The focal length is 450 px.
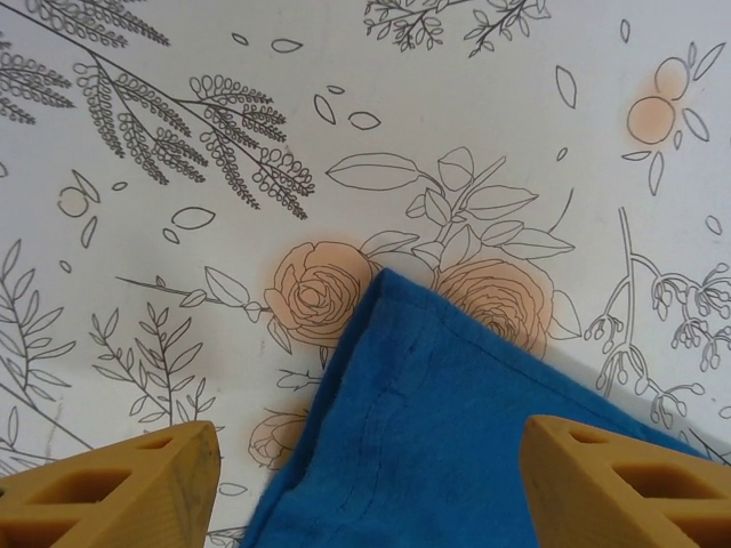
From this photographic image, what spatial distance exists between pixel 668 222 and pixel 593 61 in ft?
0.153

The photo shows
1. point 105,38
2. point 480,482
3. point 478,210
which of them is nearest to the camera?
point 105,38

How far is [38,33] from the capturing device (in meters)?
0.083

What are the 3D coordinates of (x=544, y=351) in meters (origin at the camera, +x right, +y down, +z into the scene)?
(0.049, 0.021, 0.120)

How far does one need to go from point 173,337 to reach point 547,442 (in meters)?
0.081

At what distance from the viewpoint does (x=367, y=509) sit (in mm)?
122

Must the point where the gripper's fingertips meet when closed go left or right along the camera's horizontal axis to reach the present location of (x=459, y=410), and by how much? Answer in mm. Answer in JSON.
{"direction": "right", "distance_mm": 24}

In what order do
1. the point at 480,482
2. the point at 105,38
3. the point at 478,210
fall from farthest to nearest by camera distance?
the point at 480,482, the point at 478,210, the point at 105,38

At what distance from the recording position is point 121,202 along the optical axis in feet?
0.305

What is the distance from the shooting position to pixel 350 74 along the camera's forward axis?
0.307ft

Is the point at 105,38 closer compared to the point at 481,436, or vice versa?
the point at 105,38

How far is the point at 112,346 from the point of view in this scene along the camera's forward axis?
101mm

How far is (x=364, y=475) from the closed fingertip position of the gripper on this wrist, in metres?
0.032

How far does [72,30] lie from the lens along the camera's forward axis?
8.3 centimetres

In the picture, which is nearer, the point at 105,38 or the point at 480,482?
the point at 105,38

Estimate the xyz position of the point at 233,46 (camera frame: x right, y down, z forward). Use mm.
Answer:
(-25, -45, 89)

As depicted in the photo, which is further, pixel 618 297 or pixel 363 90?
pixel 618 297

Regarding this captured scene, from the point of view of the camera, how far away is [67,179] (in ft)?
0.296

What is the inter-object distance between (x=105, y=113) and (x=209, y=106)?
0.066ft

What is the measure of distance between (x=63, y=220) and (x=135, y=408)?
0.046 m

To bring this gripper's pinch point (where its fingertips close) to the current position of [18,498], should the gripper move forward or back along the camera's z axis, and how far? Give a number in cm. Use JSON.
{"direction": "back", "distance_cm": 3.0}

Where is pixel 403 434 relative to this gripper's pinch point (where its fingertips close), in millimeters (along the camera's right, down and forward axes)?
(9, 7, 25)

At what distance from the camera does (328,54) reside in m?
0.092

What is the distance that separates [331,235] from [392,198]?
16 millimetres

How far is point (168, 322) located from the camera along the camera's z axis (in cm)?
10.1

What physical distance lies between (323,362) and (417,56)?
73mm

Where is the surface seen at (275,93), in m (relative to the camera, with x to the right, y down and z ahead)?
(-0.017, -0.037, 0.092)
